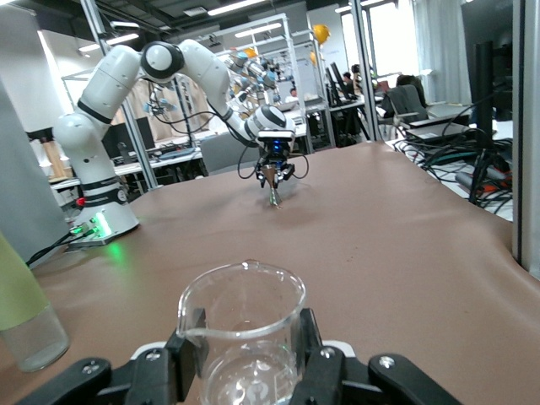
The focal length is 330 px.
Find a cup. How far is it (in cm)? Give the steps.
Location: (248, 341)
Edges: (176, 332), (300, 332)
Apparent span = 300 - 176 = 124 px
Actual span ≈ 5.1 cm
Depth = focal length × actual span / apparent span = 330 × 5.1 / 124 = 13.6 cm
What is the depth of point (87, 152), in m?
0.949
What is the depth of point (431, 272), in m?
0.512
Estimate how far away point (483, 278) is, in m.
0.467
